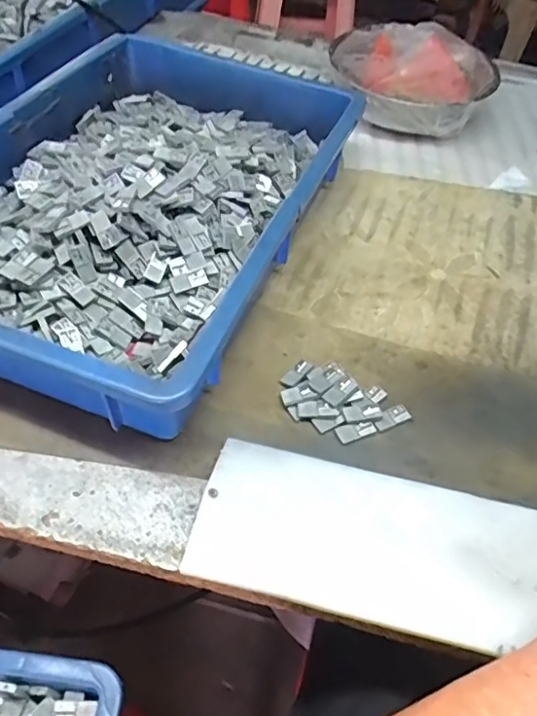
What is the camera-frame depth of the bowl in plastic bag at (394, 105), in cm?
65.7
